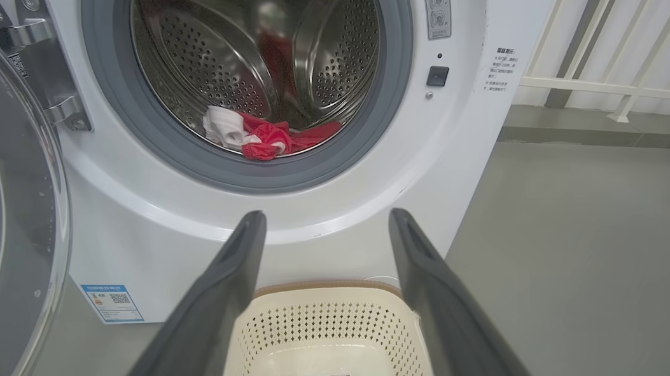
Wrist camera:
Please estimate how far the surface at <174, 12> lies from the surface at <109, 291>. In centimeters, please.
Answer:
50.5
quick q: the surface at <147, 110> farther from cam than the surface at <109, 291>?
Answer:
No
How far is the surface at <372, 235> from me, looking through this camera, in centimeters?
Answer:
46.7
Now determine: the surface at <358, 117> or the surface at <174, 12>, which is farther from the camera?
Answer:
surface at <174, 12>
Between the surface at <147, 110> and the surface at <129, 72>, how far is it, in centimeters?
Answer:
4.4
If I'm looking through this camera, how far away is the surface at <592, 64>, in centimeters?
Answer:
131.6
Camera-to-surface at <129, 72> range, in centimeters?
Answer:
31.1
